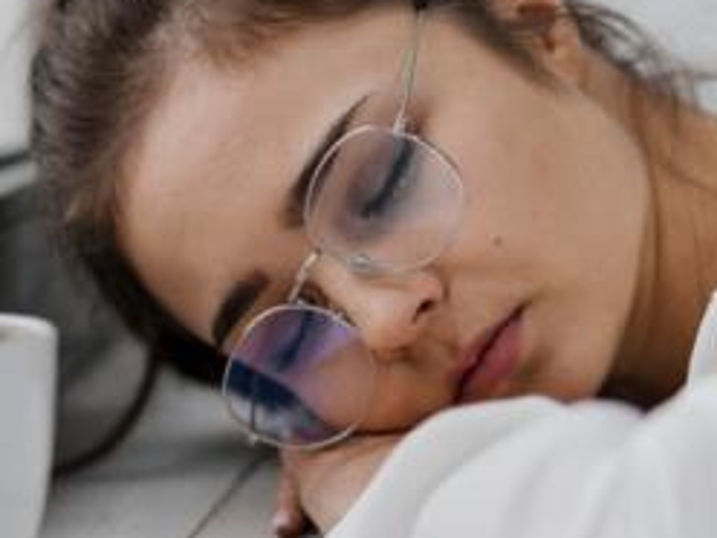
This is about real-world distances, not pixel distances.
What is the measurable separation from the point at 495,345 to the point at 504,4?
0.21 meters

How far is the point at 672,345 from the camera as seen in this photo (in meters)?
1.17

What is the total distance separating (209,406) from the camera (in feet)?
4.45

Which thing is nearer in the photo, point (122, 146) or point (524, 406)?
point (524, 406)

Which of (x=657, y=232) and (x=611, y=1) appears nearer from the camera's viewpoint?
(x=657, y=232)

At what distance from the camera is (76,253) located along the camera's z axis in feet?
3.86

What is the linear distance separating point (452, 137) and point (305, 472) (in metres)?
0.17

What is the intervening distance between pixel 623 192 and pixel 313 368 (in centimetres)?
19

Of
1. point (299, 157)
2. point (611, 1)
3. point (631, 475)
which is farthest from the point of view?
point (611, 1)

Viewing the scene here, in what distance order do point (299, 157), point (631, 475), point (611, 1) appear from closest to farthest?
point (631, 475) → point (299, 157) → point (611, 1)

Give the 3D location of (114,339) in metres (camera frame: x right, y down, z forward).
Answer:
(-0.17, 0.05, 1.48)

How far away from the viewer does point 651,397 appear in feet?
3.89

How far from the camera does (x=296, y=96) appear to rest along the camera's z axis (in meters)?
1.01

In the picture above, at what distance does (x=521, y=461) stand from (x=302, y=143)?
1.10 ft

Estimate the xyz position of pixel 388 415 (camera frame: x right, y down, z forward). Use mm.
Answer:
(15, 70, 1029)

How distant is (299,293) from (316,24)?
0.13m

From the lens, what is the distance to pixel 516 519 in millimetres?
679

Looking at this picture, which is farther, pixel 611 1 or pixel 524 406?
pixel 611 1

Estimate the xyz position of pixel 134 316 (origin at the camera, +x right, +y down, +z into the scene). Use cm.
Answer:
(-13, 3, 122)

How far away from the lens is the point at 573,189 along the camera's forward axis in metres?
1.06

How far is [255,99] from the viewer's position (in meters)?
1.01

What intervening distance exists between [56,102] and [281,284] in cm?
20

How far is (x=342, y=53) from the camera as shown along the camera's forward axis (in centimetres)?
104
